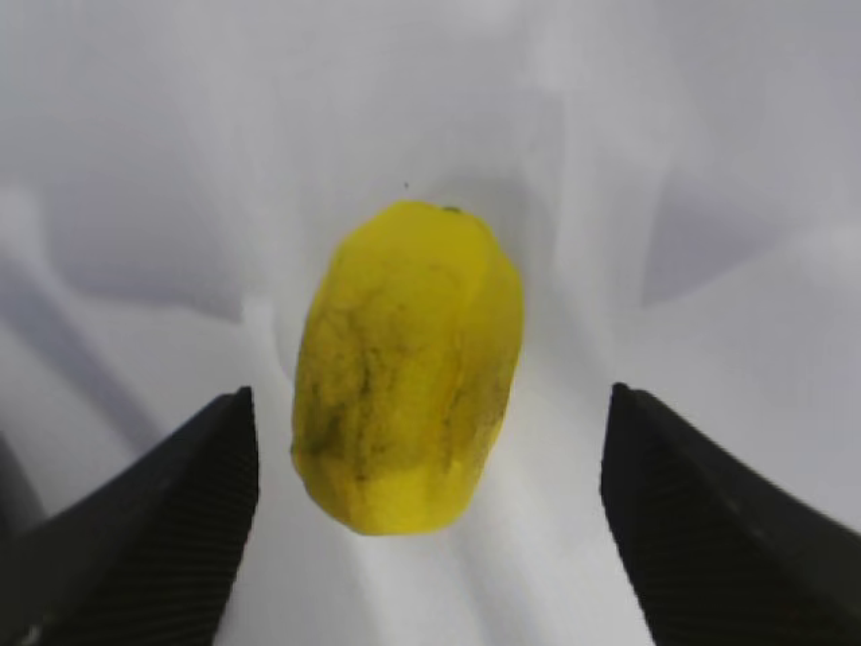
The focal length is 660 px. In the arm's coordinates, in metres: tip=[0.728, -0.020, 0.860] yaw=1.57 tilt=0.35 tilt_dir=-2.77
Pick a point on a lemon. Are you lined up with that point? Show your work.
Lemon: pixel (406, 368)
Going straight down, the gripper lands at: (427, 437)
Error right in the picture: about -0.002 m
Error up in the picture: about 0.014 m
Picture right, in the arm's axes = (cos(yaw), sin(yaw)) = (cos(1.57), sin(1.57)) = (0.001, 1.000)
Picture up, in the arm's axes = (-sin(yaw), cos(yaw)) = (-1.000, 0.001)
Move = error right * picture right + error up * picture up = -0.002 * (0.001, 1.000) + 0.014 * (-1.000, 0.001) = (-0.014, -0.002) m
New position = tip + move = (0.728, -0.020) + (-0.014, -0.002) = (0.714, -0.022) m
Distance to move = sqrt((-0.014)^2 + (-0.002)^2) = 0.014 m
Lined up (within 0.02 m)? 0.014 < 0.02, so yes
